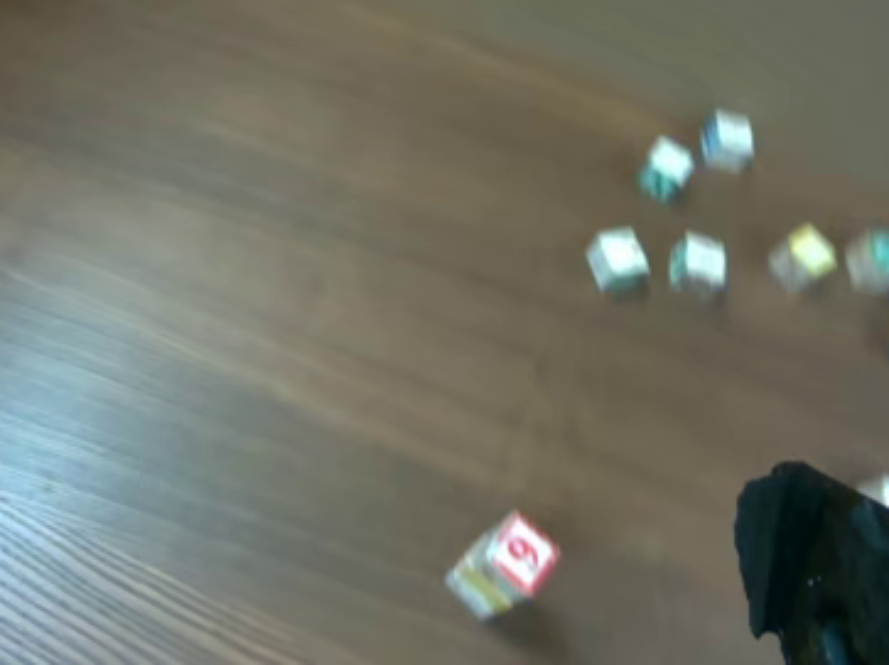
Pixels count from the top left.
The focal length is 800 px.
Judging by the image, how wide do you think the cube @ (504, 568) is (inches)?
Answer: The cube @ (504, 568): about 1.5 inches.
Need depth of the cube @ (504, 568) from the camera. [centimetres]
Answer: About 40.0 centimetres from the camera.
